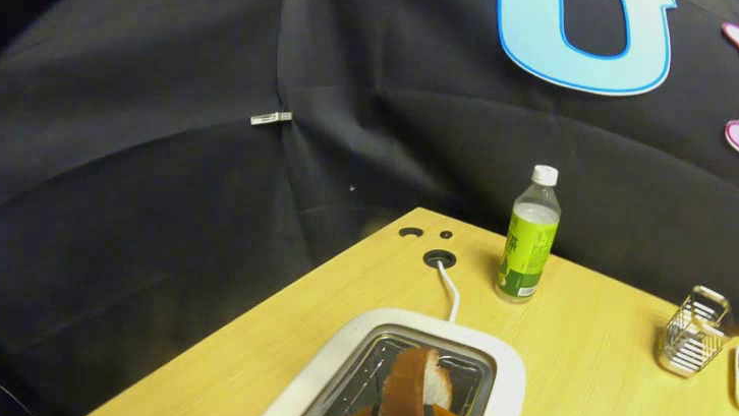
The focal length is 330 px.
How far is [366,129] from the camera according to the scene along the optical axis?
0.763 meters

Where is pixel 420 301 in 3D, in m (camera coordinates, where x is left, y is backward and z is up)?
(-0.069, -0.433, -0.145)

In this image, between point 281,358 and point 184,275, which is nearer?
point 281,358

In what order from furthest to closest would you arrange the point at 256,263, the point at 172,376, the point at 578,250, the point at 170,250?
the point at 256,263 > the point at 170,250 > the point at 578,250 > the point at 172,376

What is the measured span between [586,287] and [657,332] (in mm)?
150

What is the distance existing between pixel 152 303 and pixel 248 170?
0.406m

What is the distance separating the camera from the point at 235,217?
0.737m

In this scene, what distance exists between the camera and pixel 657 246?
0.425 m

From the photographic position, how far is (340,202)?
0.864 m

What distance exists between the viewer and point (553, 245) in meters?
0.571

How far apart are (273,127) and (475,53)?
48.0 centimetres

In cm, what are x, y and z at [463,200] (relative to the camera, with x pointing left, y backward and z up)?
(-19.4, -68.1, 2.2)

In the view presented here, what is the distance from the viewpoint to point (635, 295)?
1.342 ft

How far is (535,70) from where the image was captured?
1.585 feet

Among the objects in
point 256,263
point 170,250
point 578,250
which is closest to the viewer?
point 578,250

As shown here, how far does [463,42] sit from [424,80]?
126mm

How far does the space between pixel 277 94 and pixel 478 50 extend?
0.457 metres

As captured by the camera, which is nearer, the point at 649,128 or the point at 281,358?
the point at 281,358

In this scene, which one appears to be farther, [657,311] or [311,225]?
[311,225]

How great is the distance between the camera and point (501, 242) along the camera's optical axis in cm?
58.9

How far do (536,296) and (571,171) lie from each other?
0.865ft

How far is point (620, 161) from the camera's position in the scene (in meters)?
0.439

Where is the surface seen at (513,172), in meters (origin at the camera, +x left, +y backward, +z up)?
(-0.263, -0.584, 0.086)
